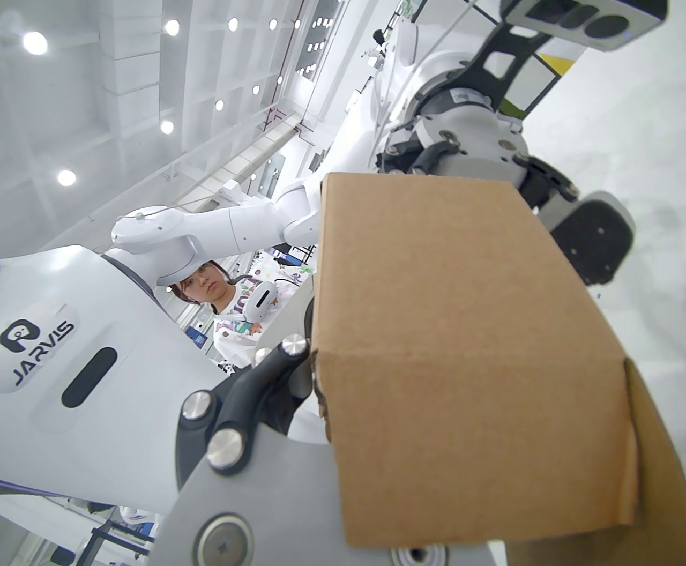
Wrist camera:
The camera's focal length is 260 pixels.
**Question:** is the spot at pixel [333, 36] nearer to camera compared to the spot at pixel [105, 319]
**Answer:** no

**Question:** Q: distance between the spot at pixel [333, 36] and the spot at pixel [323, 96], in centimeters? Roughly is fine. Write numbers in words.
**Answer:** one hundred twenty-four centimetres

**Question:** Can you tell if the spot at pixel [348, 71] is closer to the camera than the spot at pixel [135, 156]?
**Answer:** no

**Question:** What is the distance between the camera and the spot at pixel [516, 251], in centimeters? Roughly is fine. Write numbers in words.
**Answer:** eight centimetres

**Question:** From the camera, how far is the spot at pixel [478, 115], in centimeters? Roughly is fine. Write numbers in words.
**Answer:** seventeen centimetres

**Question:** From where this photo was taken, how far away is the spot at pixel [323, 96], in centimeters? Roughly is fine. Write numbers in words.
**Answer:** six hundred thirty-five centimetres

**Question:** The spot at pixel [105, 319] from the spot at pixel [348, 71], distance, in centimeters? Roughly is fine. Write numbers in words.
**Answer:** seven hundred thirty-nine centimetres

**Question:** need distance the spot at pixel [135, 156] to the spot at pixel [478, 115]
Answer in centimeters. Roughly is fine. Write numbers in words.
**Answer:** five hundred eighty-one centimetres

